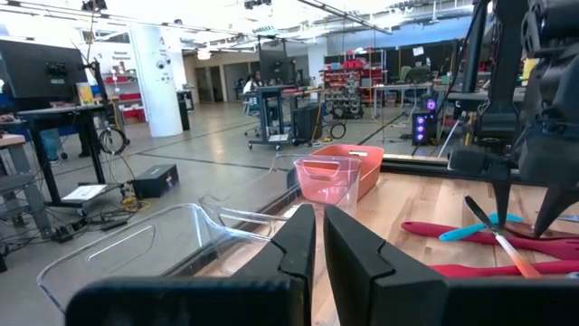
alignment move for the red spatula located at column 562, row 248 in cm? 27.7 right, 13.3 down
In the approach direction, what's the distance between the fingertips and the red spatula located at column 562, row 248 in cm? Just the number. 16.5
